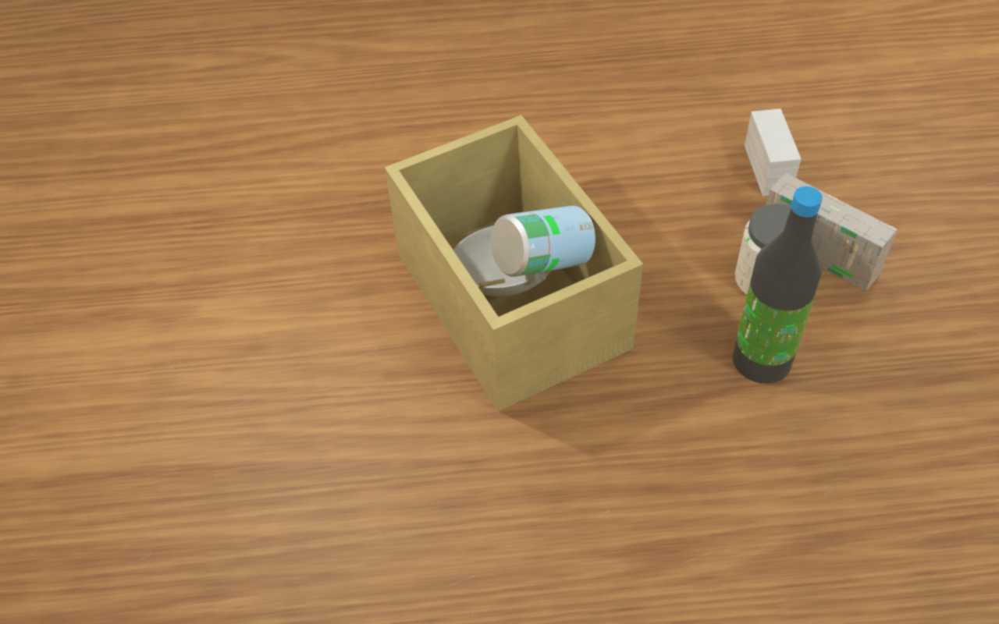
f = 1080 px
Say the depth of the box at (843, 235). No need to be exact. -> 1.4 m.
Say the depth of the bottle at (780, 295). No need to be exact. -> 1.2 m.
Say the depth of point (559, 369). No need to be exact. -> 1.4 m.
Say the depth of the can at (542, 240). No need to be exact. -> 1.3 m.
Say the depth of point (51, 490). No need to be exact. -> 1.3 m.
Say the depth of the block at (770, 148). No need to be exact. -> 1.5 m.
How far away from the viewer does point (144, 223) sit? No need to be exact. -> 1.6 m.
